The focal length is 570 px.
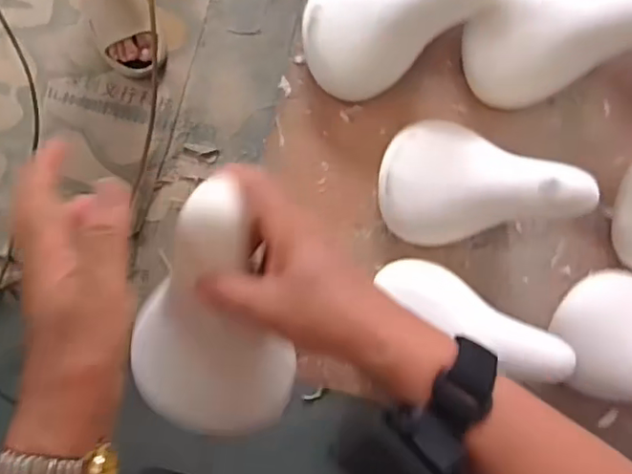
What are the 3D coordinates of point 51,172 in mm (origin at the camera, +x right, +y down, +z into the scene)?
(-516, -126, 1083)

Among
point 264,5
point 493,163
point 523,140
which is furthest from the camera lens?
point 264,5

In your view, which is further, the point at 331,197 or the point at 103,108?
the point at 103,108

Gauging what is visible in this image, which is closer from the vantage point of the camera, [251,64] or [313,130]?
[313,130]

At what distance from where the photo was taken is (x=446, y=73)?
1.969ft

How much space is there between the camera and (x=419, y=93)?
0.603 meters

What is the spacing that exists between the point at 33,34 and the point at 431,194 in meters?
0.897

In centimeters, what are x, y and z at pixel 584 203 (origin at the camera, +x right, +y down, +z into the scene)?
(22.3, -2.8, 48.9)

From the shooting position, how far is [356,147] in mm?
601

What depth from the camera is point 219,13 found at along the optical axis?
3.535 feet

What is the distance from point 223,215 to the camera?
0.333m

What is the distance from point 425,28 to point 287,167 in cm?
19.2

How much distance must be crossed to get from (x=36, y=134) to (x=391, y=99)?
787 millimetres

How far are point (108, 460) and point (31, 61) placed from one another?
3.350ft

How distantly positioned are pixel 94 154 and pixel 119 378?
2.900ft

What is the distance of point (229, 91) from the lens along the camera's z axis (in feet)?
3.533

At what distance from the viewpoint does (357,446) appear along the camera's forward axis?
0.873ft

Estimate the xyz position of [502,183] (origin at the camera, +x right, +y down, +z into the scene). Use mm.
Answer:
(163, -46, 510)

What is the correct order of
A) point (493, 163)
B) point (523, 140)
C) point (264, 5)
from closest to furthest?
point (493, 163) < point (523, 140) < point (264, 5)

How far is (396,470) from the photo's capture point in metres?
0.267

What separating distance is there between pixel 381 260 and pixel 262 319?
31.1cm

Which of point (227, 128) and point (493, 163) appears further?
point (227, 128)

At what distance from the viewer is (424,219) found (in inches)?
21.57
